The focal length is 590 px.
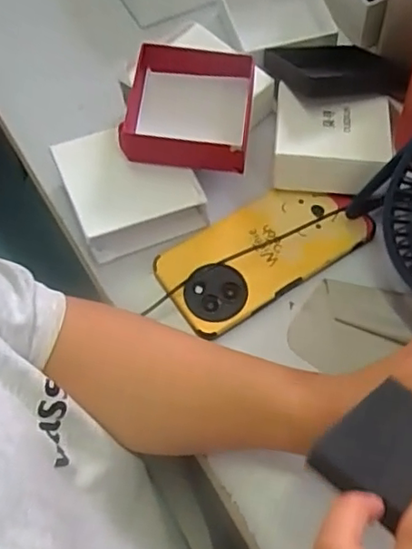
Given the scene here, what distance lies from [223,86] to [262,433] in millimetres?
286

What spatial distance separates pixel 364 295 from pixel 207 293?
0.122 metres

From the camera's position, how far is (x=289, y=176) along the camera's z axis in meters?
0.467

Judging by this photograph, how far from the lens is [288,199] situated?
1.574ft

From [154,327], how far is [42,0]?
394mm

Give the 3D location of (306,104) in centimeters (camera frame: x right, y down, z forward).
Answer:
(8.5, -13.7, 49.1)

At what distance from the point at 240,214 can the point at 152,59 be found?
0.447 ft

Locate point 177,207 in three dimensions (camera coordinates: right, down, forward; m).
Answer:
(-0.018, -0.048, 0.452)

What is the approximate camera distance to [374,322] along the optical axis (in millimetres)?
435

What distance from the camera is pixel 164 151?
1.471ft

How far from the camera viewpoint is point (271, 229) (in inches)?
18.43

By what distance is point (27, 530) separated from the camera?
27.7 cm

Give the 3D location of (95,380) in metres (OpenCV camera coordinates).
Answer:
(-0.065, 0.066, 0.368)

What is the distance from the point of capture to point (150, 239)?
47.5 centimetres

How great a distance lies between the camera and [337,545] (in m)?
0.207

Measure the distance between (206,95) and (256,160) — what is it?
0.065 meters

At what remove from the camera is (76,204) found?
0.452m
